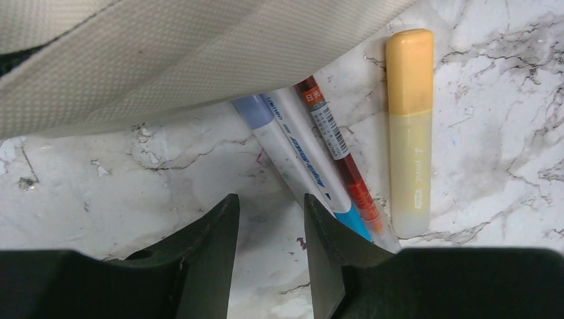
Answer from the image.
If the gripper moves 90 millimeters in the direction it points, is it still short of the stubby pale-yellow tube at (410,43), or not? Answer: nope
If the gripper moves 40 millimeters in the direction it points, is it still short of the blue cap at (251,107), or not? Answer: nope
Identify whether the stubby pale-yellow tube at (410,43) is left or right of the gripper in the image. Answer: The stubby pale-yellow tube at (410,43) is positioned to the gripper's right.
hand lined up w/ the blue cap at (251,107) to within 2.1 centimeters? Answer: nope
